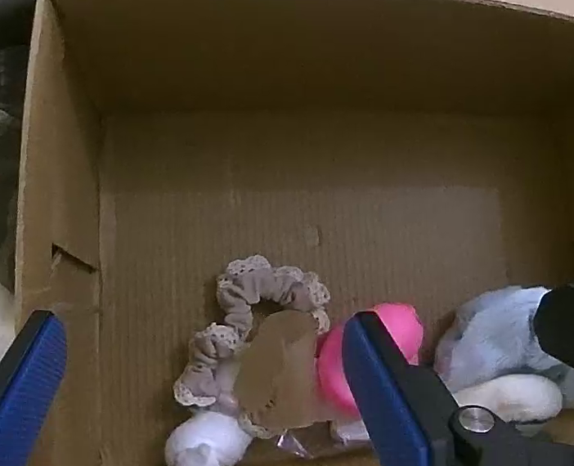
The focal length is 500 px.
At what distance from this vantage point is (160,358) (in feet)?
0.728

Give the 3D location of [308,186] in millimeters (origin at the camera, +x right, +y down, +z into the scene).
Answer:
(11, -23, 251)

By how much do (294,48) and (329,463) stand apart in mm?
182

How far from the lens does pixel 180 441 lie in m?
0.196

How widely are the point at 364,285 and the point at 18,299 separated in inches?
6.60

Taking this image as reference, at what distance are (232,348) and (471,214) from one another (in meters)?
0.148

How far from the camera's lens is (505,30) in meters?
0.184

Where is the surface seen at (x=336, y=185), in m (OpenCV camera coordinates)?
(0.025, -0.024, 0.254)

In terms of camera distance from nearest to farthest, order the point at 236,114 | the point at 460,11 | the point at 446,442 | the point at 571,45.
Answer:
the point at 446,442, the point at 460,11, the point at 571,45, the point at 236,114

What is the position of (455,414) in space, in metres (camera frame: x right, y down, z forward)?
(0.031, 0.032, 0.082)

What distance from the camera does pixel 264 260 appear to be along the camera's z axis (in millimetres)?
232

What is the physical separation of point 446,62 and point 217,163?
12.1cm

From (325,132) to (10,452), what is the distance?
217 millimetres

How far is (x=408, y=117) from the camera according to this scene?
0.883ft

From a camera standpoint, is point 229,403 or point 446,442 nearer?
point 446,442

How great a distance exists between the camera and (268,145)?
0.826 feet

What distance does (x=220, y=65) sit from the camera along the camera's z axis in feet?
0.659

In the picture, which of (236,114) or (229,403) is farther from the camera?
(236,114)

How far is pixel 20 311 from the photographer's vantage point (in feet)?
0.395

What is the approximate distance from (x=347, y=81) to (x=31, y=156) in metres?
0.148

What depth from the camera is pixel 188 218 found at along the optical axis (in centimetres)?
23.7

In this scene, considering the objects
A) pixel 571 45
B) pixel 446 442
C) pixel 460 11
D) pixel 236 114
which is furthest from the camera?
pixel 236 114

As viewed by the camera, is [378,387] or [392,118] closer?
[378,387]
